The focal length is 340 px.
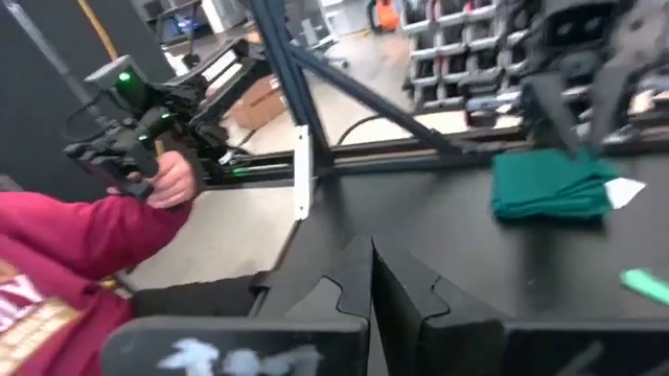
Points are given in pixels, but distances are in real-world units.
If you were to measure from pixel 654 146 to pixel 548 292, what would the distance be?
270 mm

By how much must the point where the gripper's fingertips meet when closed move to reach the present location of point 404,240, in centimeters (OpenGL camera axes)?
(7.9, -5.0, -33.0)

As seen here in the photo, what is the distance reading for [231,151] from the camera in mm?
695

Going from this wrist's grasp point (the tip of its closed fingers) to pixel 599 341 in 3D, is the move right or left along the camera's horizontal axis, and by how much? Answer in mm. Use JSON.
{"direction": "right", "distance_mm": 16}

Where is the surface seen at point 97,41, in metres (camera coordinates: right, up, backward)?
(-1.339, 0.829, -1.860)

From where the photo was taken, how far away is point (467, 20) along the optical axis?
1709mm

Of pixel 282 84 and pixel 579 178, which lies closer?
pixel 579 178

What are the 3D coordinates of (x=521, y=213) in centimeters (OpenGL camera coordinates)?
(22.5, -3.0, -40.5)

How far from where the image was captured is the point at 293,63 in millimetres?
485

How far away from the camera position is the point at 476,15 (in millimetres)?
1684

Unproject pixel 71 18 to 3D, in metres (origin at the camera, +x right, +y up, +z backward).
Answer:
(-1.414, 0.912, -1.770)

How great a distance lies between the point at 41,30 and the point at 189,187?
6.282 feet

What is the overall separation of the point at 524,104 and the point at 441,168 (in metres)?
0.24

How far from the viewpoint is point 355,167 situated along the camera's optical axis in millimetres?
586

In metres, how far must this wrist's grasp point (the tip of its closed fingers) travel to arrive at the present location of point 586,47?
0.29

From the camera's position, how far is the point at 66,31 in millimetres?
1767

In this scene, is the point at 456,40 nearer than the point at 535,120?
No

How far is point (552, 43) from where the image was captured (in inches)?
11.32

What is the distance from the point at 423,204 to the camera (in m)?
0.48

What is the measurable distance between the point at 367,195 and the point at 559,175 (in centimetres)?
25.7

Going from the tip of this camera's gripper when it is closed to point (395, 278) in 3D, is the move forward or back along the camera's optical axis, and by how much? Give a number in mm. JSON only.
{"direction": "back", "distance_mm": 37}

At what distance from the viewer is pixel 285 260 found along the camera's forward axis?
475 millimetres

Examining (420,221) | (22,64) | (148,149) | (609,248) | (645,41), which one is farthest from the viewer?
(22,64)

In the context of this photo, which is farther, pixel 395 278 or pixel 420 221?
pixel 420 221

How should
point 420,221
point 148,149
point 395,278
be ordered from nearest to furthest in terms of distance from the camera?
point 395,278
point 420,221
point 148,149

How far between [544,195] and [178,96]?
0.57m

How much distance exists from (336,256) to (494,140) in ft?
1.02
